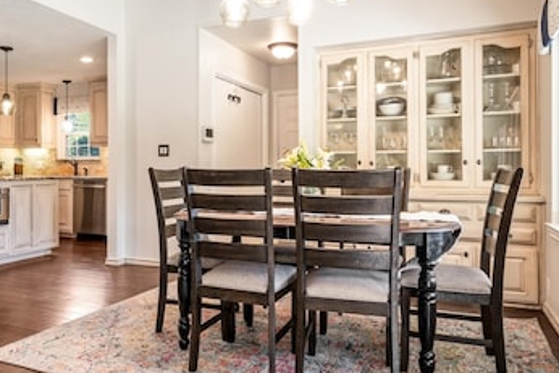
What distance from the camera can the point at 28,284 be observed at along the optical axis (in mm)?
3990

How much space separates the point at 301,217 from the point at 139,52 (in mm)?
3447

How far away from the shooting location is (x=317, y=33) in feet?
14.0

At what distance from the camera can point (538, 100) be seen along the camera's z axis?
3.79 metres

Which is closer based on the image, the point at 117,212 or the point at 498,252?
the point at 498,252

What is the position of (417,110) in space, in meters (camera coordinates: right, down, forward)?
(1.07, -0.61, 4.12)

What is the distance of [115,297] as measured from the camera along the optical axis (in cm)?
362

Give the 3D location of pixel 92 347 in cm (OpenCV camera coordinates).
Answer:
(-99, 85, 257)

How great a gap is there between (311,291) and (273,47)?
366 centimetres

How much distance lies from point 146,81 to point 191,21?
2.42 ft

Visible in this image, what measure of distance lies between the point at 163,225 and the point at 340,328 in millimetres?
1211

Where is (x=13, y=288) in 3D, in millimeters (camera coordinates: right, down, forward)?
(-2156, 824, 3869)

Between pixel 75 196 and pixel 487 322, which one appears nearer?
pixel 487 322

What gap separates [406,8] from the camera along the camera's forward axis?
405cm

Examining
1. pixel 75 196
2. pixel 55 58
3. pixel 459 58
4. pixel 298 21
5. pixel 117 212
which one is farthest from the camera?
pixel 75 196

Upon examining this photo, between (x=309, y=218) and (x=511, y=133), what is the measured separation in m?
2.29

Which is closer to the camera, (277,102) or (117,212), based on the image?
(117,212)

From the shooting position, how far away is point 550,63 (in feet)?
11.3

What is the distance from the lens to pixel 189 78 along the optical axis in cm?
469

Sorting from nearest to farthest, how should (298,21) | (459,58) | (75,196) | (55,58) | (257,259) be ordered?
1. (257,259)
2. (298,21)
3. (459,58)
4. (55,58)
5. (75,196)

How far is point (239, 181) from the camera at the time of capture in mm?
2247

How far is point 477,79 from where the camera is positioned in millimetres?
3986

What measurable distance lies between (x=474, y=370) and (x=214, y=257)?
132 centimetres
